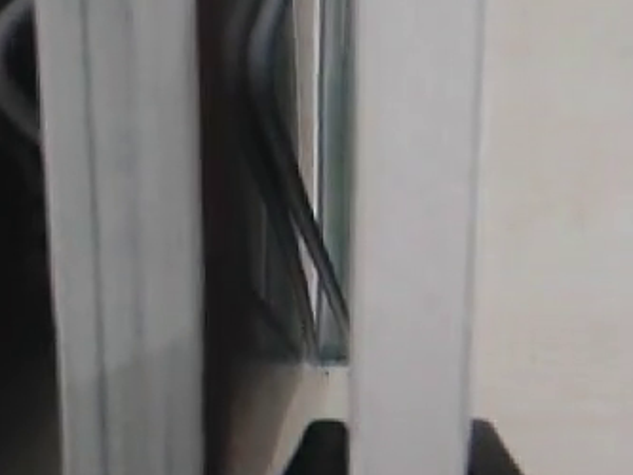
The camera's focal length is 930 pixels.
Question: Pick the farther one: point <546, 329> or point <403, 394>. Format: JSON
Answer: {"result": "point <546, 329>"}

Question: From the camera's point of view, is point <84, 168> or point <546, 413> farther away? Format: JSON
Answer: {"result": "point <546, 413>"}

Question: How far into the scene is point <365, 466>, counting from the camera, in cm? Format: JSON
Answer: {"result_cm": 8.9}

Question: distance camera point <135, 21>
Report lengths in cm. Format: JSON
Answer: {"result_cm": 9.9}

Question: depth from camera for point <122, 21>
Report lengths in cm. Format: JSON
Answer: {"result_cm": 9.9}

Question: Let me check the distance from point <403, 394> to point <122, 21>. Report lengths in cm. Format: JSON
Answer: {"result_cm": 4.8}

